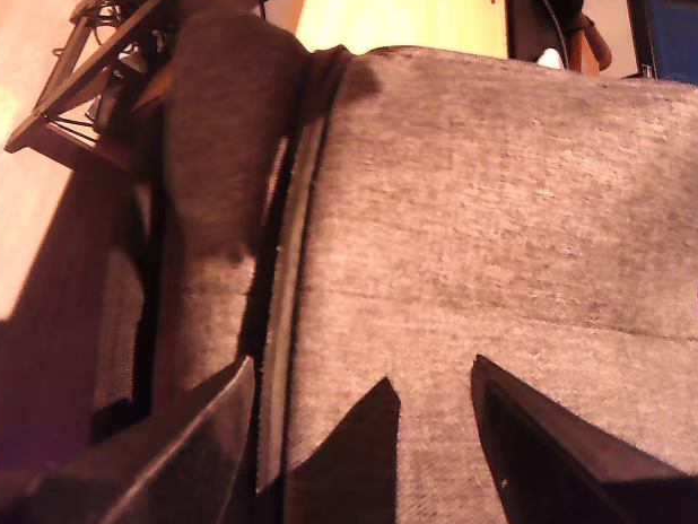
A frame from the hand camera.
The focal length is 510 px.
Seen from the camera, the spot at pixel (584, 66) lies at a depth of 713 mm.
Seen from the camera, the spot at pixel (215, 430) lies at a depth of 103 mm.
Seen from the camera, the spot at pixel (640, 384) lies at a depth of 173 mm.
